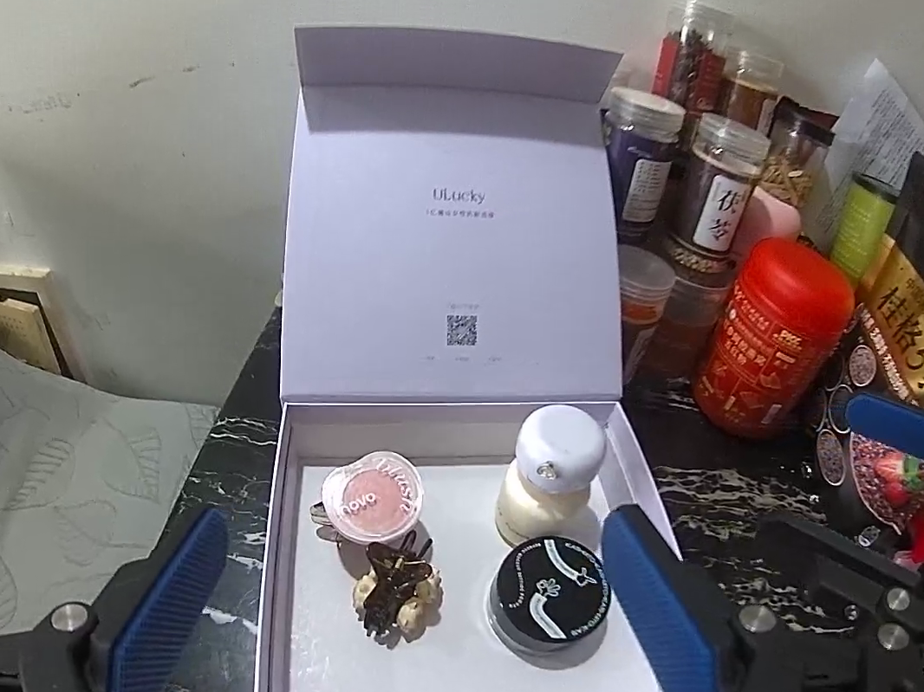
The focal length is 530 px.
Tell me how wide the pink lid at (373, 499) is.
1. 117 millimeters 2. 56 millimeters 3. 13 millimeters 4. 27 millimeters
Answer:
2
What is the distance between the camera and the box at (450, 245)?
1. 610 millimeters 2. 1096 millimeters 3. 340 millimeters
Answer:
3
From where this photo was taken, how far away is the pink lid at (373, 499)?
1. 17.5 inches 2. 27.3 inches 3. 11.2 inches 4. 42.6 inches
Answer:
3
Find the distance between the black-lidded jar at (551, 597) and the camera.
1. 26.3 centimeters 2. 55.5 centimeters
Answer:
1
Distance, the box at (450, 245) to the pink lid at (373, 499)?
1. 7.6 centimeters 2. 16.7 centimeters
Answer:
2
